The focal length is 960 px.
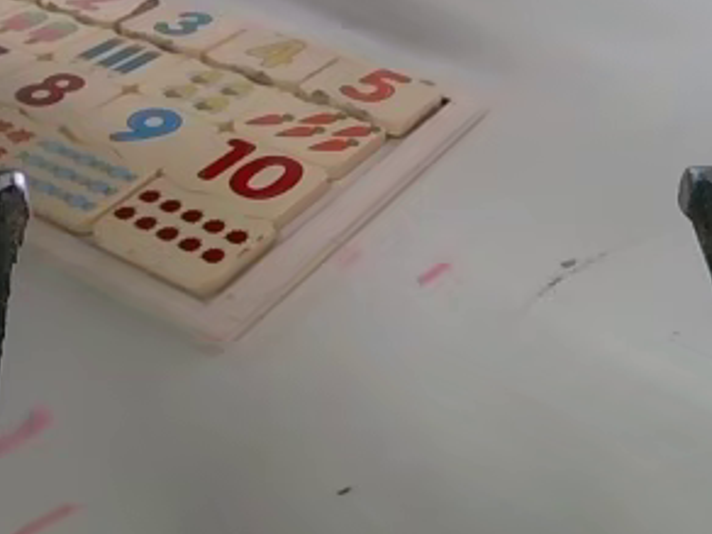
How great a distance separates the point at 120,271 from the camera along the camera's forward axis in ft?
0.694

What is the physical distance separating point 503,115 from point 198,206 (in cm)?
10.2

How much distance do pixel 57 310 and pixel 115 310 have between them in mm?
13

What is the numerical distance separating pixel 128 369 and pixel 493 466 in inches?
2.86

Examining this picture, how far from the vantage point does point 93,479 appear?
6.73 inches

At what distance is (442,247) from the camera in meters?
0.231

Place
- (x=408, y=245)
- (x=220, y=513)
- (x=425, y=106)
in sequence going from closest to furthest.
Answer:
1. (x=220, y=513)
2. (x=408, y=245)
3. (x=425, y=106)

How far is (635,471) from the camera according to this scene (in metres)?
0.182

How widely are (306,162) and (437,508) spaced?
4.08 inches

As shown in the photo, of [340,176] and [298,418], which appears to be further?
[340,176]

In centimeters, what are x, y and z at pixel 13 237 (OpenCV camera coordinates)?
(-3.5, -0.3, 9.5)

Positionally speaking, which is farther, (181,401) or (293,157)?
(293,157)

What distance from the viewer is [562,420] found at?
0.190m

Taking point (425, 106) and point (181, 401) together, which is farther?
point (425, 106)

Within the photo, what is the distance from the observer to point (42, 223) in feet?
0.729

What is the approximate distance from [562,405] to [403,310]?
3.9cm

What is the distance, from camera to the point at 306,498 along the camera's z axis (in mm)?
172

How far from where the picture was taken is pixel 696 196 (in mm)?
99

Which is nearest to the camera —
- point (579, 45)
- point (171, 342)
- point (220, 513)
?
point (220, 513)

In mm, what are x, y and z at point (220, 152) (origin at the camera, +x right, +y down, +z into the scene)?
(-36, -30, 247)

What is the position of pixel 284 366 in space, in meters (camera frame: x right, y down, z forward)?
(-0.015, 0.020, 0.196)

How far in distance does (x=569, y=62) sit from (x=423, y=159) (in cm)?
8.2

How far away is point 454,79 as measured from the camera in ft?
0.982
